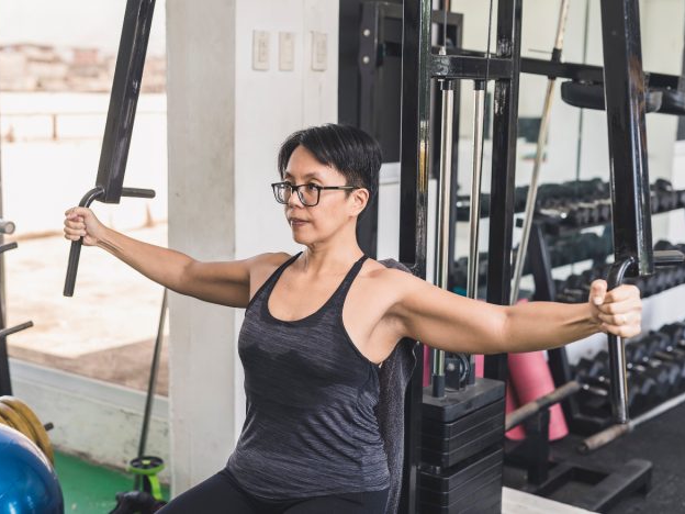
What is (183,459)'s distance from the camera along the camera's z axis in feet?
10.7

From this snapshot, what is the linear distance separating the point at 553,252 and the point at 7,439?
9.81 ft

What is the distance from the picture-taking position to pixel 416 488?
7.38 feet

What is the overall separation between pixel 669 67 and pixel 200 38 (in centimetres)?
331

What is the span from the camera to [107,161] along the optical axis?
202cm

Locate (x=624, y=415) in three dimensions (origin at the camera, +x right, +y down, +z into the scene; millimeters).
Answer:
(470, 265, 1648)

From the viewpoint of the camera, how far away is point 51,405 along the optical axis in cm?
396

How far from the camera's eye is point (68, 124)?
12.5ft

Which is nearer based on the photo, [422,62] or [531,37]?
[422,62]

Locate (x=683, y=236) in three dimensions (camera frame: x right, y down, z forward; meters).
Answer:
(2.05, -0.12, 5.95)

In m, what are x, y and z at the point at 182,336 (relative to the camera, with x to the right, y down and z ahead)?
(-0.51, 0.26, 3.17)

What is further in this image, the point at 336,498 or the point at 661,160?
the point at 661,160

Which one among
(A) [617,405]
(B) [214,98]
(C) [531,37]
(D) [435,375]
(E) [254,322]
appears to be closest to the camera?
(A) [617,405]

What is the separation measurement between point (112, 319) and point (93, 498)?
750 millimetres

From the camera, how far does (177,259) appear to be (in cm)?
227

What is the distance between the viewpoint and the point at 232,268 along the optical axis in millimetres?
2180

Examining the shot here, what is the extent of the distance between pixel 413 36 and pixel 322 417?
2.71 ft

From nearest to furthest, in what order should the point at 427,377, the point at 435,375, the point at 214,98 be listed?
the point at 435,375 < the point at 214,98 < the point at 427,377

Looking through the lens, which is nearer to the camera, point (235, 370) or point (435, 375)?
point (435, 375)

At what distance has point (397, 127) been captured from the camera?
3838 mm

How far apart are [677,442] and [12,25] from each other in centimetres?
320

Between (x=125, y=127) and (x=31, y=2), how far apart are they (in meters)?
2.07

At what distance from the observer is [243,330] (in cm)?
198
